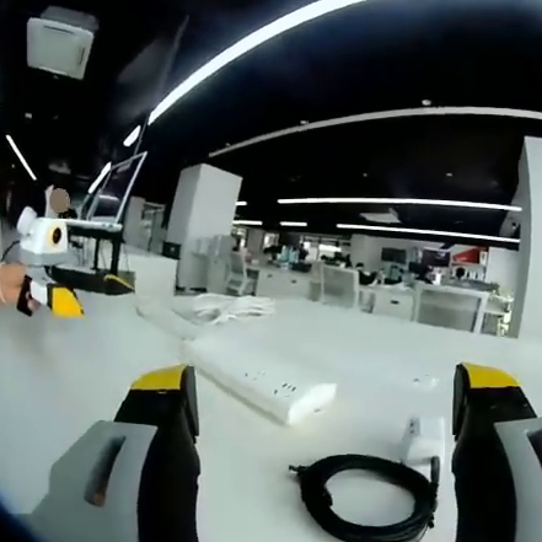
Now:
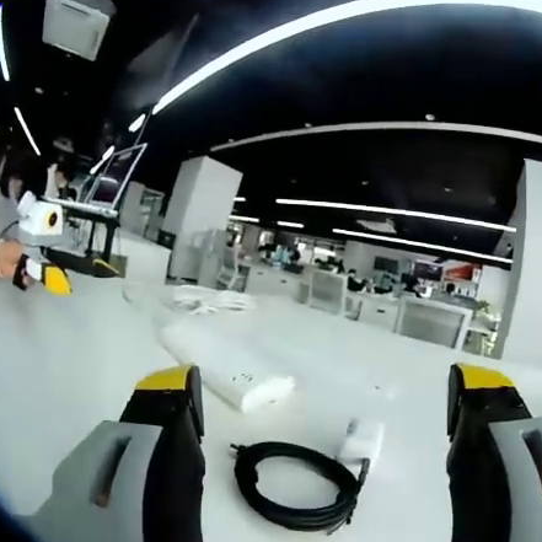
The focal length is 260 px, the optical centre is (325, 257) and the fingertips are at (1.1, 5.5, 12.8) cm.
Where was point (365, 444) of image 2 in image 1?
[431, 443]
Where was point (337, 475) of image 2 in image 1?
[409, 480]
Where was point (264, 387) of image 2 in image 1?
[309, 397]
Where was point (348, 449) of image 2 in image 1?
[414, 450]
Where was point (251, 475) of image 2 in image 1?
[322, 497]
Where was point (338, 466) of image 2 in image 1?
[407, 470]
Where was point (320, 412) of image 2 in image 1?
[367, 415]
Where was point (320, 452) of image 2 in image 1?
[385, 459]
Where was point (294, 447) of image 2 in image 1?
[358, 458]
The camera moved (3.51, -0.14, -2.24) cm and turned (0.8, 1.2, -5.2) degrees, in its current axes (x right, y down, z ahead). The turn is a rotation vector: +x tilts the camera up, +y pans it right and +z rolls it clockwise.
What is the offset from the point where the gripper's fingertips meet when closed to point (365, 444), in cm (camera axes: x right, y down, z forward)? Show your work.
Match in image 1: (431, 443)
Lens distortion: too large to triangulate
Depth by eye ≈ 17.7 cm
Right of the camera ≈ 3.4 cm
Down from the camera ≈ 16.0 cm
From the fingertips = (right, down, depth) - fingertips = (3.4, 16.0, 17.7) - (1.1, 5.5, 12.8) = (2.3, 10.5, 4.9) cm
If I closed now, would that point be between the fingertips? no
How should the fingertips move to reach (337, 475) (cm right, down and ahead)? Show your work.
Match in image 1: (409, 480)
Lens distortion: too large to triangulate
Depth by eye ≈ 16.0 cm
Right of the camera ≈ 1.0 cm
Down from the camera ≈ 18.2 cm
From the fingertips = (right, down, depth) - fingertips = (1.0, 18.2, 16.0) - (1.1, 5.5, 12.8) = (-0.1, 12.7, 3.2) cm
If I closed now, would that point be between the fingertips? no
